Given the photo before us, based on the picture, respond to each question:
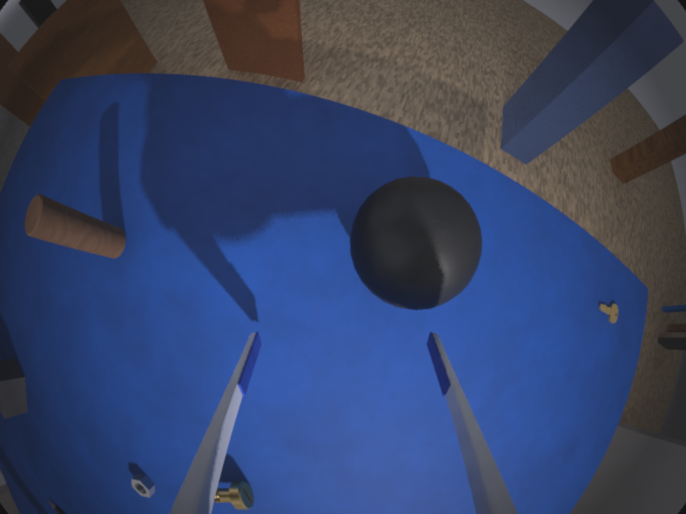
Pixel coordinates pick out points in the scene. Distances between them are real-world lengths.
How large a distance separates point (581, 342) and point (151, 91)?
0.472 m

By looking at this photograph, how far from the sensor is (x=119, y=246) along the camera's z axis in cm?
14.4

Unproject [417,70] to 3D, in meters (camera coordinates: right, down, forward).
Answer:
(0.419, -1.044, 1.174)

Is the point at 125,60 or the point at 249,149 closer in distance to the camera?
the point at 249,149

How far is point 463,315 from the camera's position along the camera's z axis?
158mm

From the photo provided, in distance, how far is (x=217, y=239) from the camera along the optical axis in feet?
0.512

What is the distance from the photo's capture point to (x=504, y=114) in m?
1.141

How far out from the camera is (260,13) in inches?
28.01

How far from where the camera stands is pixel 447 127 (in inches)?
43.98

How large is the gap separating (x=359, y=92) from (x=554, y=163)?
3.979ft

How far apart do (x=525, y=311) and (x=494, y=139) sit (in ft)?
4.432

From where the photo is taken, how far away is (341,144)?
172mm

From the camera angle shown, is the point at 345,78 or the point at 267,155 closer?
the point at 267,155

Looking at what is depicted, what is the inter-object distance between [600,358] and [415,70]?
1.536 m

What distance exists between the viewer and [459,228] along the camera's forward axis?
3.82 inches

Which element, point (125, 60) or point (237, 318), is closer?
point (237, 318)

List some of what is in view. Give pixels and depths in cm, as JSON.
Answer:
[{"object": "bolt", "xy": [236, 495], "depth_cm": 11.0}, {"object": "key", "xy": [610, 311], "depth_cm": 16.4}, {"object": "ball", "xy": [415, 243], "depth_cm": 9.7}, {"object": "cylinder", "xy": [72, 228], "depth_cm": 9.6}]

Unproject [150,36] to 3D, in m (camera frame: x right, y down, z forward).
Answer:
(-1.577, -1.803, 1.173)
